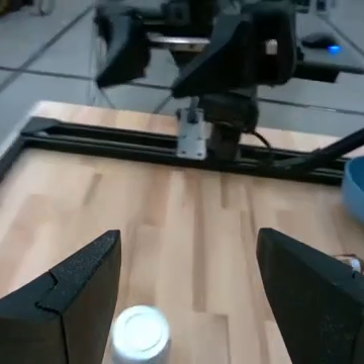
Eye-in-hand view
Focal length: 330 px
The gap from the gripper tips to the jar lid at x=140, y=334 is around 0.18m.
